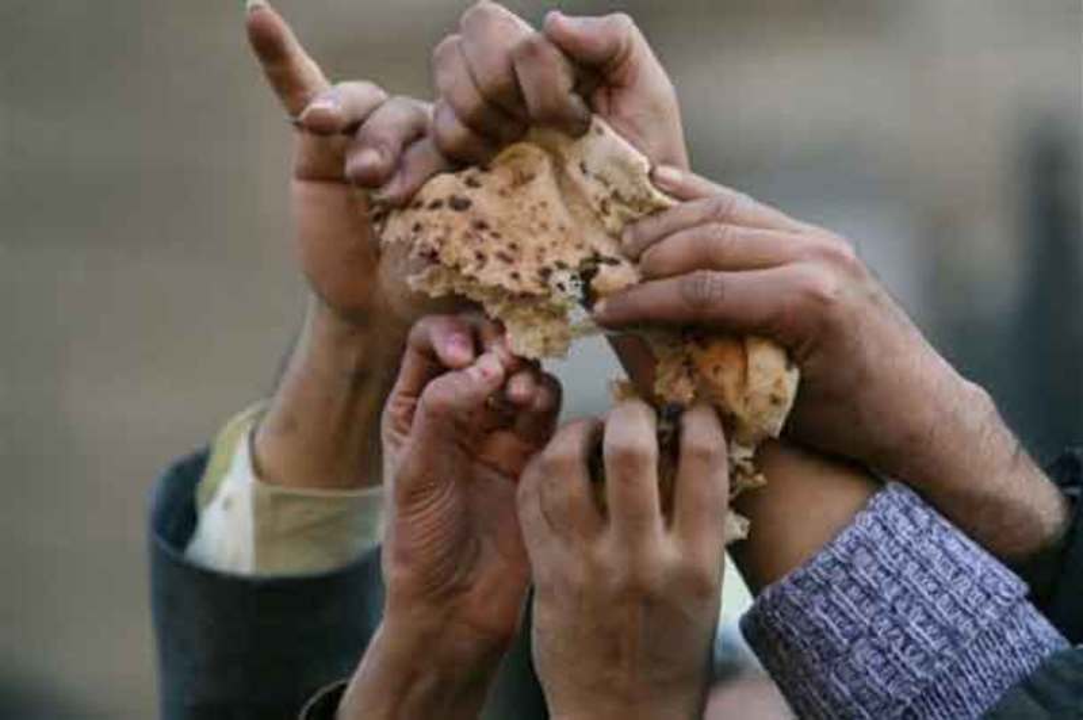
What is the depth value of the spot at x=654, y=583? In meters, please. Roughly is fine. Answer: 1.93 meters
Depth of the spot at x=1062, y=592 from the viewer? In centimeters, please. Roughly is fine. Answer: 210 centimeters
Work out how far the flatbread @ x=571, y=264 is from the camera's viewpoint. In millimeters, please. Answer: 2026 millimeters
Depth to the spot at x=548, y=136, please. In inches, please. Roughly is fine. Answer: 81 inches
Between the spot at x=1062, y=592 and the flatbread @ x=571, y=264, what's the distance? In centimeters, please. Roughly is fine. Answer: 33 centimeters
